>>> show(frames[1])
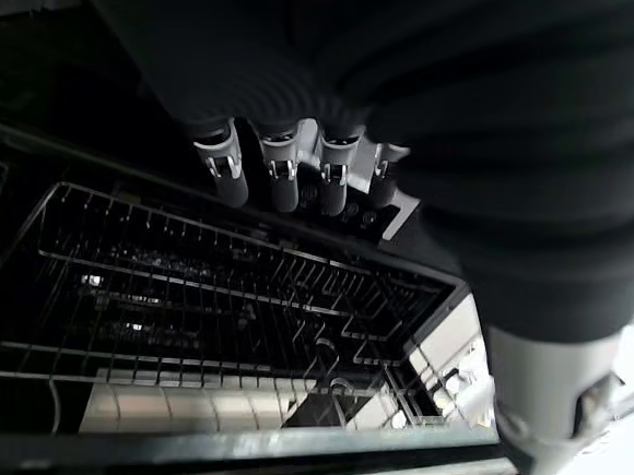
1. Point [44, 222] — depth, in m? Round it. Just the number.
0.34
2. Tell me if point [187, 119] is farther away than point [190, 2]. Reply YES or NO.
YES.
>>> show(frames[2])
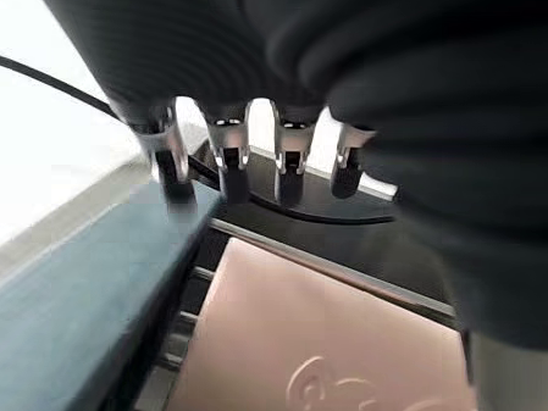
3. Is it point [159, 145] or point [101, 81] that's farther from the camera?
point [159, 145]
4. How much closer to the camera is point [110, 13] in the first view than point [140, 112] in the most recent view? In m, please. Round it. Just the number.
0.03
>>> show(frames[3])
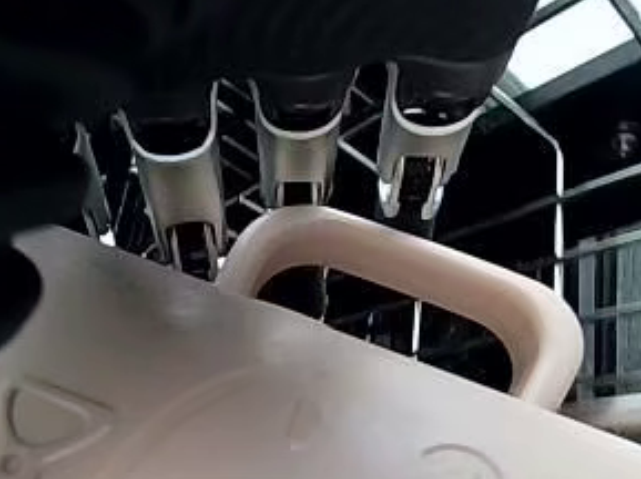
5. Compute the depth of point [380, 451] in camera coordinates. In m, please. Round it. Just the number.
0.09
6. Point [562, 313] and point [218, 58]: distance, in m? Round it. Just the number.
0.08
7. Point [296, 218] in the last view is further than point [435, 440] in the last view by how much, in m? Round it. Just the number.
0.05
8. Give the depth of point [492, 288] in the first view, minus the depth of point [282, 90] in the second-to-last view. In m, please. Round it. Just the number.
-0.02
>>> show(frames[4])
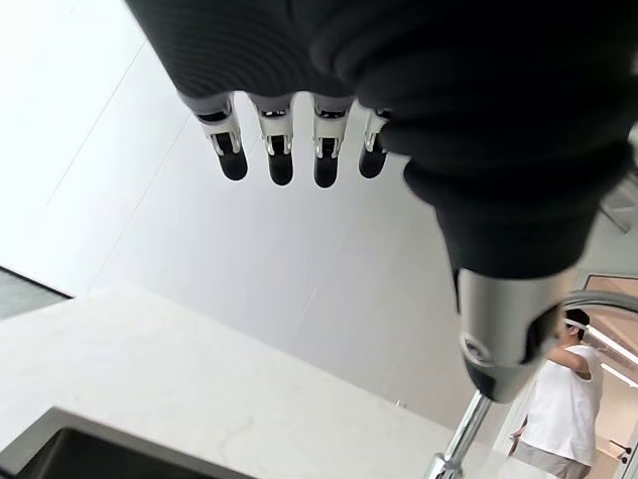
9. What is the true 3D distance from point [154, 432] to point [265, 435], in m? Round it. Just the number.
0.19
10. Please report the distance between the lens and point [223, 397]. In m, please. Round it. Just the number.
0.54
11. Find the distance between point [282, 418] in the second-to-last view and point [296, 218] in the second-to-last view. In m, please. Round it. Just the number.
0.06
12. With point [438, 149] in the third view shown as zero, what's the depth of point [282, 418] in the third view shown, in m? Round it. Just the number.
-0.05
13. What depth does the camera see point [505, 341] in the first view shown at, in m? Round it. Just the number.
0.07
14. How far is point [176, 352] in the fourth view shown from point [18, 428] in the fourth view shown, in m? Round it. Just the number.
0.35
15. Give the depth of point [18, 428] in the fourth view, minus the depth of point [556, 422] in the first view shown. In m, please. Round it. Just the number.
0.20
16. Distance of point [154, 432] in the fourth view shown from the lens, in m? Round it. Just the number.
0.36
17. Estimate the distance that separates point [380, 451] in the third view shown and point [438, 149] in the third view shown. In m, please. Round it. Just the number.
0.07
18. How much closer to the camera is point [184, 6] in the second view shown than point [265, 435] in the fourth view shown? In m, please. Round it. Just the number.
0.42
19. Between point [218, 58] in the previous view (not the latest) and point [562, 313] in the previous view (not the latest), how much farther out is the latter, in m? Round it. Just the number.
0.05
